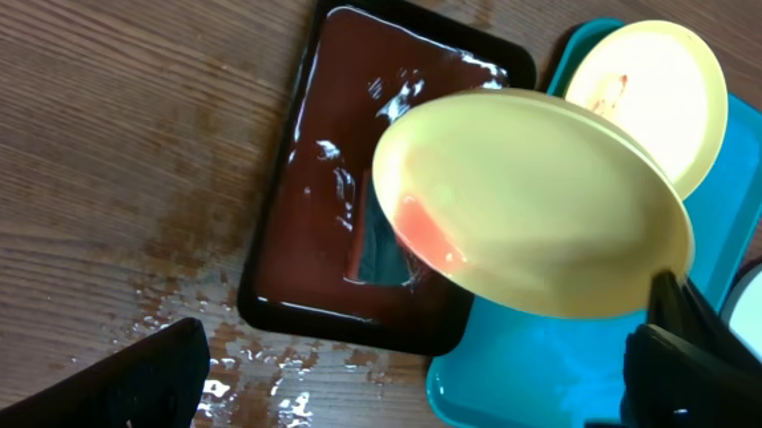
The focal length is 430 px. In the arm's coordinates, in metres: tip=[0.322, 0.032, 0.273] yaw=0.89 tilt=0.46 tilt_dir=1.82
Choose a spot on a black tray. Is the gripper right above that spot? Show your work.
Black tray: pixel (325, 189)
Where the gripper would land: (323, 200)
Error right in the image ≈ 0.001 m
Error up in the image ≈ 0.010 m
Image right, in the arm's axes = (cos(yaw), sin(yaw)) = (cos(0.89), sin(0.89)) = (0.629, 0.777)
Image up, in the arm's axes = (-sin(yaw), cos(yaw)) = (-0.777, 0.629)
Move = error right × image right + error up × image up = 0.001 × (0.629, 0.777) + 0.010 × (-0.777, 0.629) = (-0.007, 0.007) m
Target = tip + move = (0.322, 0.032) + (-0.007, 0.007) = (0.315, 0.039) m
Distance to move = √((-0.007)² + 0.007²) = 0.010 m
Lined up (within 0.02 m)? 0.010 < 0.02, so yes
